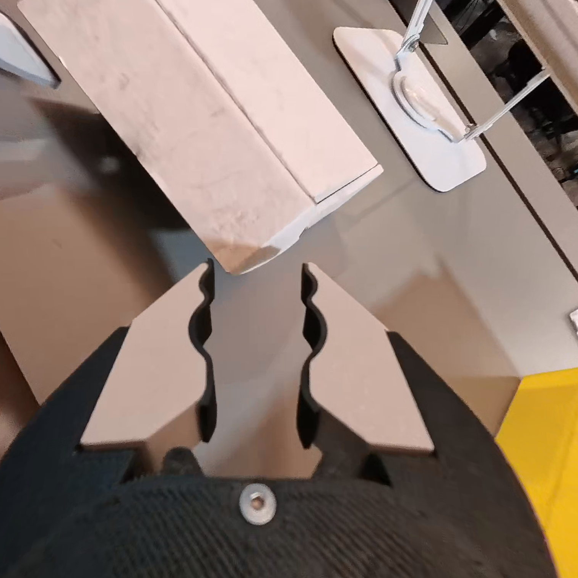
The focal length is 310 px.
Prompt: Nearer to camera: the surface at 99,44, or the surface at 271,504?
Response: Closer: the surface at 271,504

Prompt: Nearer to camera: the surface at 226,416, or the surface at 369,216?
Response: Closer: the surface at 226,416

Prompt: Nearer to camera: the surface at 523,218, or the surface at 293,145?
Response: Closer: the surface at 293,145

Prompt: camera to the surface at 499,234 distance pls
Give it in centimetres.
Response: Maybe 40.2 centimetres.

